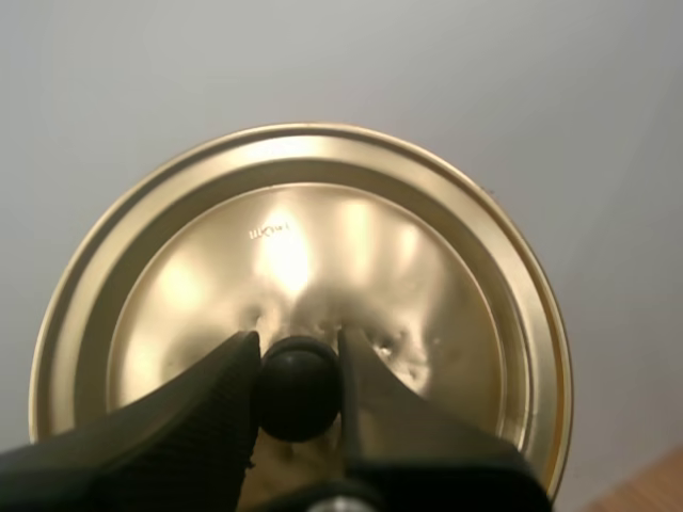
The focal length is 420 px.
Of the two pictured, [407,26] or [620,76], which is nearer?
[407,26]

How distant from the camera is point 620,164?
15.14 inches

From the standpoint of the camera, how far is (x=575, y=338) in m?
0.427

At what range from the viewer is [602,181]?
385 millimetres

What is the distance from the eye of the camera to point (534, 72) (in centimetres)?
34.4

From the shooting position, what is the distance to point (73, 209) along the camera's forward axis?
32.7 cm

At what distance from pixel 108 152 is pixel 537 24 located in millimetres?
357

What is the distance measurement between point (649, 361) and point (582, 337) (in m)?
0.105

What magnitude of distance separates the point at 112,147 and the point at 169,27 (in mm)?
101

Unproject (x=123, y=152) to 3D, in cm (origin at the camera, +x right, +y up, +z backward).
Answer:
(-17.7, 8.1, -32.2)

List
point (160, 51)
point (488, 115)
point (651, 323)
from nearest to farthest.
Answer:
1. point (160, 51)
2. point (488, 115)
3. point (651, 323)

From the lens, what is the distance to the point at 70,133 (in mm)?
313

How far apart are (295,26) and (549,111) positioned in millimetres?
223

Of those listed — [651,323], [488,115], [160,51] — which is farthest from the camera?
[651,323]

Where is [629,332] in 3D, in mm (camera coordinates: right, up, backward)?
(301, -83, -442)

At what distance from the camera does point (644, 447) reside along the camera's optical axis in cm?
49.4

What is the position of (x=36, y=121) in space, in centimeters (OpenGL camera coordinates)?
(-23.3, 10.0, -30.7)

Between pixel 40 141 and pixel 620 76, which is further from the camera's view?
pixel 620 76

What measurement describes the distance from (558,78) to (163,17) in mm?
319

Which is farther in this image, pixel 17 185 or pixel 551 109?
pixel 551 109

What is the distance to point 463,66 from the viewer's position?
0.331 metres

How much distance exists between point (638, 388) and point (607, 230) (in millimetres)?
204

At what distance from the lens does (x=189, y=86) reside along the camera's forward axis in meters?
0.318
